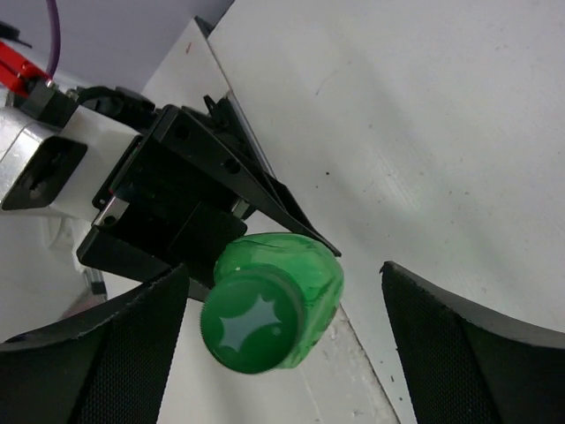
How far and in which direction is the green bottle from the gripper's fingertips? Give it as x, y, z in inches using camera axes x right, y up, z backward.
=> (-0.2, -0.4, 1.5)
